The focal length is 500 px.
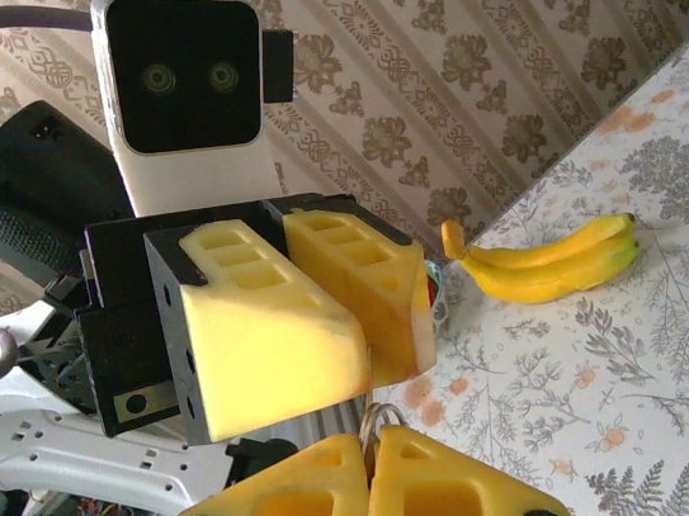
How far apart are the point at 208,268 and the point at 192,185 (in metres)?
0.06

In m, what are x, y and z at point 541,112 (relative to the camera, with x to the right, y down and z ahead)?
(0.270, -0.200, 0.673)

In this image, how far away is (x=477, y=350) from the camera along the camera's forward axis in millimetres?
515

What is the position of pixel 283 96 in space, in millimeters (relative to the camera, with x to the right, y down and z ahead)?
(-20, -54, 167)

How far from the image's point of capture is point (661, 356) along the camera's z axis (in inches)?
14.48

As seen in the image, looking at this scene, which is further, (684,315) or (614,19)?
(614,19)

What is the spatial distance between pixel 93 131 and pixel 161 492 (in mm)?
420

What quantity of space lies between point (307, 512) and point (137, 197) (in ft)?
0.37

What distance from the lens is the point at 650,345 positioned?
380 millimetres

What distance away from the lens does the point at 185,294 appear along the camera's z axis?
0.335 feet

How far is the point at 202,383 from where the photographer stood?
104 mm

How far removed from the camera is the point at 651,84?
58.0 centimetres

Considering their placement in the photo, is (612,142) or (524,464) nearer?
(524,464)

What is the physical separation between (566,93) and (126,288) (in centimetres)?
68.0

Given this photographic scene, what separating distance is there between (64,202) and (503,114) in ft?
1.95

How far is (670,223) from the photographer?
17.25 inches

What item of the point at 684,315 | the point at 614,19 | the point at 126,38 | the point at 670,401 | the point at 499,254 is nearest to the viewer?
the point at 126,38

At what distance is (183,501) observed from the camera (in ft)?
1.28

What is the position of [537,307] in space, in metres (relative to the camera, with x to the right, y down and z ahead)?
(0.194, 0.050, 0.491)

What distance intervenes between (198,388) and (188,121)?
82 mm

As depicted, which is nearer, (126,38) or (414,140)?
(126,38)

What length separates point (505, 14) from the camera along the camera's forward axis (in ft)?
2.02

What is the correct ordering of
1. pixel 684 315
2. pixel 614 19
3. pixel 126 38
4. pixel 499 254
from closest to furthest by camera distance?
pixel 126 38, pixel 684 315, pixel 499 254, pixel 614 19
